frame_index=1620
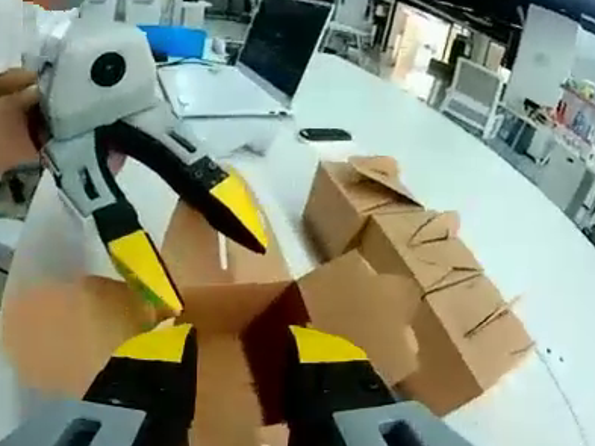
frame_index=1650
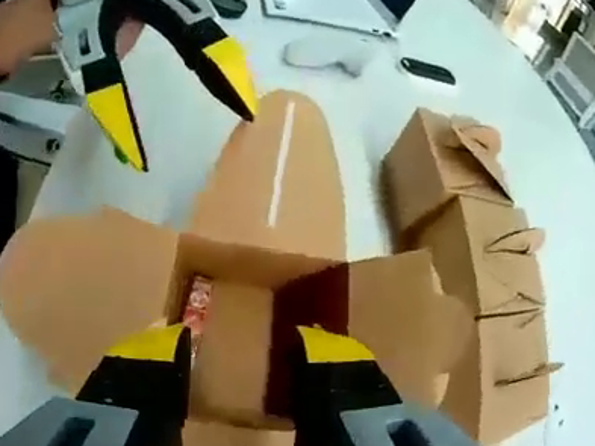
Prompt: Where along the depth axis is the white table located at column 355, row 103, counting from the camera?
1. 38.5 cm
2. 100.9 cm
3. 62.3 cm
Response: 1.

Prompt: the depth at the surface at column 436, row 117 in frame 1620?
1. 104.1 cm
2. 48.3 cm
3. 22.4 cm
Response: 1.

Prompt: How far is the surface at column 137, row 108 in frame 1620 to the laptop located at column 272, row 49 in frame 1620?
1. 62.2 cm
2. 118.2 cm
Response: 1.

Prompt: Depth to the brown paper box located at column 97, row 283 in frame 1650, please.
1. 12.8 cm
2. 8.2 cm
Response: 1.

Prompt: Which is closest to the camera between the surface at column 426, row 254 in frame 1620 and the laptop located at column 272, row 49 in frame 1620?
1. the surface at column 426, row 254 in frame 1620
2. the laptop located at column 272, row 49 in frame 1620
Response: 1.

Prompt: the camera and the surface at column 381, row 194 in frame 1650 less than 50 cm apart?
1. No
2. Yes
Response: 2.

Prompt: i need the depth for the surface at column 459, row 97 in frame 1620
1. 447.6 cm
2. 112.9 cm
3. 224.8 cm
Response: 3.

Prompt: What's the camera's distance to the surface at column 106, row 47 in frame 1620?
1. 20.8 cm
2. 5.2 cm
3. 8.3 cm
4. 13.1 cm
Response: 4.

